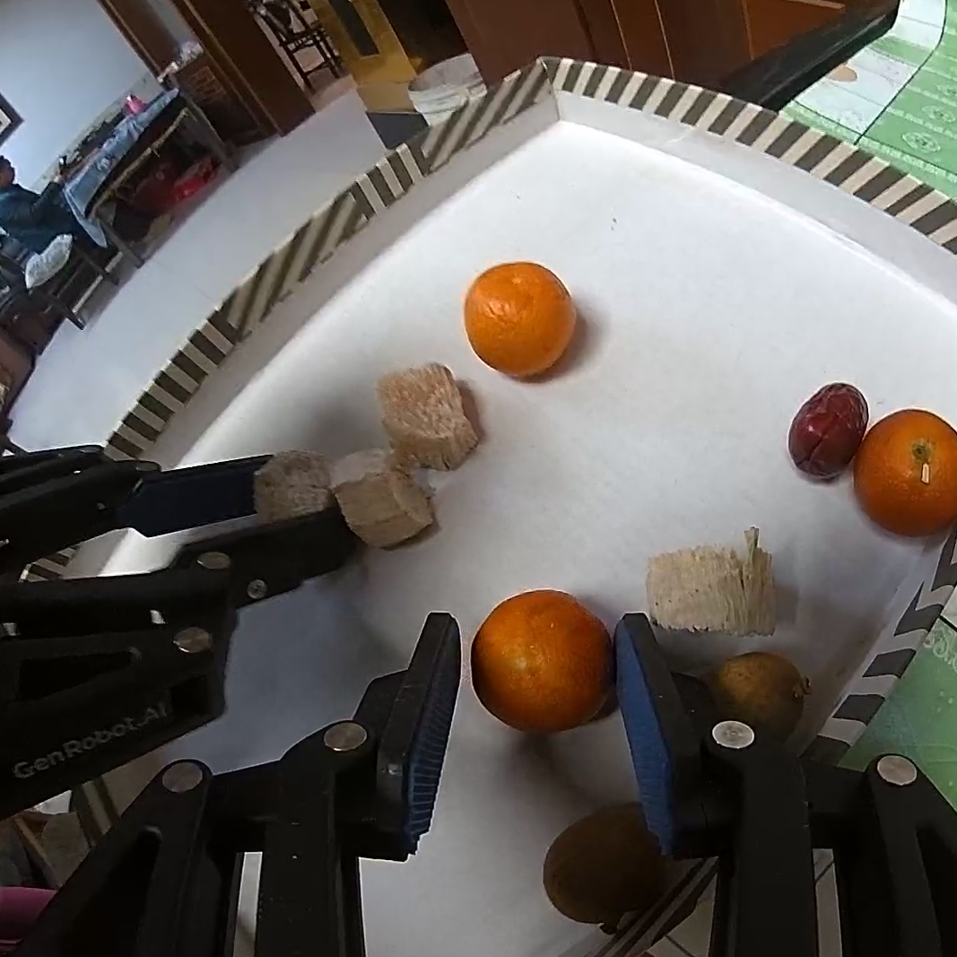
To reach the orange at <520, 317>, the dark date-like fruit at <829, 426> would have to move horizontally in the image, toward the left.
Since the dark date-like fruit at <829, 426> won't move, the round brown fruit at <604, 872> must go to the right in the image to meet it.
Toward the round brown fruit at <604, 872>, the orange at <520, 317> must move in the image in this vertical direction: down.
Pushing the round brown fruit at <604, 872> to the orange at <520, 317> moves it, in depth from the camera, farther
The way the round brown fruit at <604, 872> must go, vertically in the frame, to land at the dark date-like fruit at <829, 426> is up.
